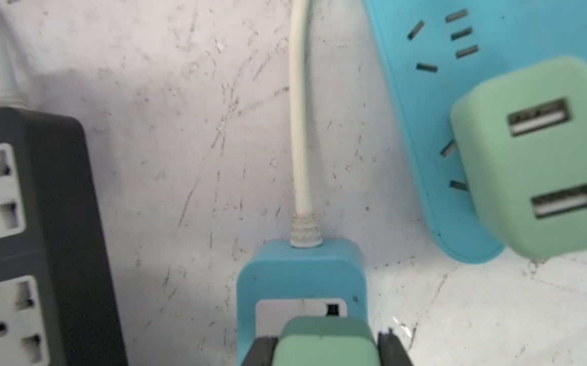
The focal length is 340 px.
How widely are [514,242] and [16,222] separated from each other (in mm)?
173

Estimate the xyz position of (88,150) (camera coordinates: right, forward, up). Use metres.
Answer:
(-0.098, 0.173, 0.015)

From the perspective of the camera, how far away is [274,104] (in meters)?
0.16

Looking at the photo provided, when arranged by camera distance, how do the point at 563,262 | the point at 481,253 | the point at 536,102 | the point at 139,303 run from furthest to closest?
the point at 139,303 → the point at 563,262 → the point at 481,253 → the point at 536,102

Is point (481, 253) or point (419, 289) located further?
point (419, 289)

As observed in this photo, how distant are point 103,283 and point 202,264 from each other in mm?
45

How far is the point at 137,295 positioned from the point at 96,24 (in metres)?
0.12

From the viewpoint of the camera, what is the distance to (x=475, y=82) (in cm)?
11.3

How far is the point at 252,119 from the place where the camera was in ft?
0.53

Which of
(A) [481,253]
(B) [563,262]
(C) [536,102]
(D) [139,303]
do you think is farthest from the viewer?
(D) [139,303]

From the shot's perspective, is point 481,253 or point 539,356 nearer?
point 481,253

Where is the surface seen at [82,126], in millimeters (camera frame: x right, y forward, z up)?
(-101, 173, 27)

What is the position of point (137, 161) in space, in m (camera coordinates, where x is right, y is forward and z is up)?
(-0.073, 0.169, 0.010)

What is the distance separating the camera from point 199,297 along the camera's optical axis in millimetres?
167

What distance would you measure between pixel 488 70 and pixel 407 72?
0.091 ft

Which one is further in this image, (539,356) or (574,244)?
(539,356)

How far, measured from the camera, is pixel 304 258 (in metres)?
0.13

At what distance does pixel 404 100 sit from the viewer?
121mm

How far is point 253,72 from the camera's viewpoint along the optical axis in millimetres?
160

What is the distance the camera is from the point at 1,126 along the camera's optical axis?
0.14m

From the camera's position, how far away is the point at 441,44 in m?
0.12

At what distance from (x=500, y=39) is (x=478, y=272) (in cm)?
9.3
